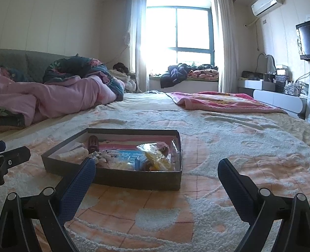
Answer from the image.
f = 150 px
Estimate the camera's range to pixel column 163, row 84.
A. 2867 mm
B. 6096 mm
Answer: A. 2867 mm
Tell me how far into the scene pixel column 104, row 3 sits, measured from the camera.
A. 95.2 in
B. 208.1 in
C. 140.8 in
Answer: A. 95.2 in
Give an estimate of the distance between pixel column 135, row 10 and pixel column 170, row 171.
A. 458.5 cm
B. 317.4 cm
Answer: B. 317.4 cm
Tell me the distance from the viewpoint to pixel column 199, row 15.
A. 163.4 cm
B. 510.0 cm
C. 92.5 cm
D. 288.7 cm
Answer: D. 288.7 cm
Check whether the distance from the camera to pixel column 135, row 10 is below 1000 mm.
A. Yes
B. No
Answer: B. No
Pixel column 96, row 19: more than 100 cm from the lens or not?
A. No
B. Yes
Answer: B. Yes
